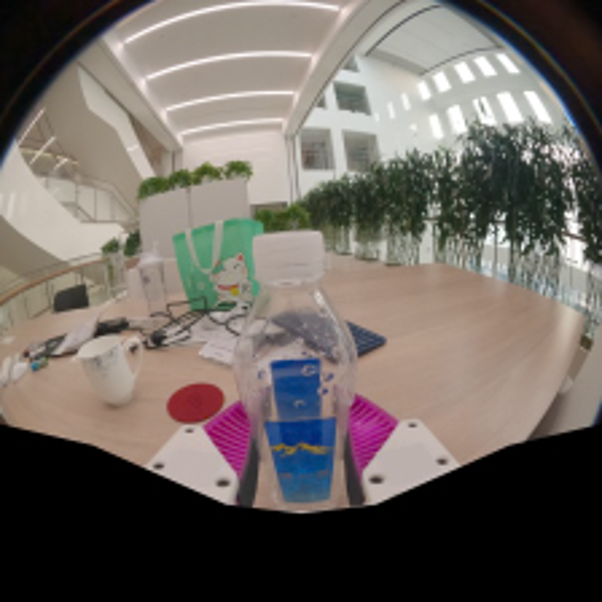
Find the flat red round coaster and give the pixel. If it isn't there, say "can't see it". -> (194,401)
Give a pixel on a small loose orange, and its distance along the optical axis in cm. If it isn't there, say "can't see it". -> can't see it
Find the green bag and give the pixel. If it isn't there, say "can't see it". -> (210,262)
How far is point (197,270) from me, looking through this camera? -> about 65.1 centimeters
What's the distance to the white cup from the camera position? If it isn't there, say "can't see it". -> about 24.1 centimeters
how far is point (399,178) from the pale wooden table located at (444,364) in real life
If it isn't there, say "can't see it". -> about 289.8 centimeters
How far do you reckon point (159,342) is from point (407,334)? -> about 54.1 centimeters
